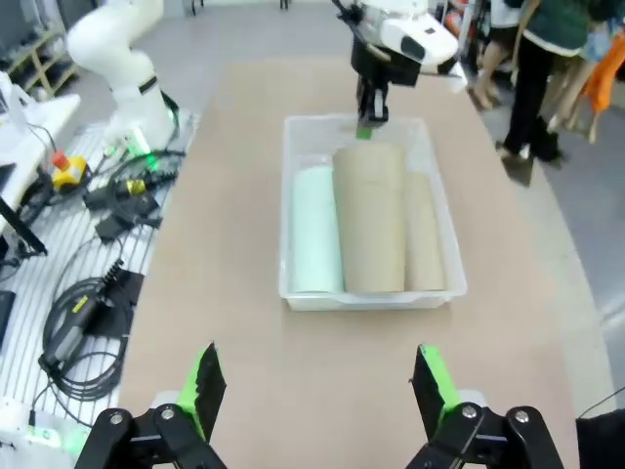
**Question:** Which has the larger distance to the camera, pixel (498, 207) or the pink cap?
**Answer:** not in the image

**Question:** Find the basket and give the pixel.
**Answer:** (371, 298)

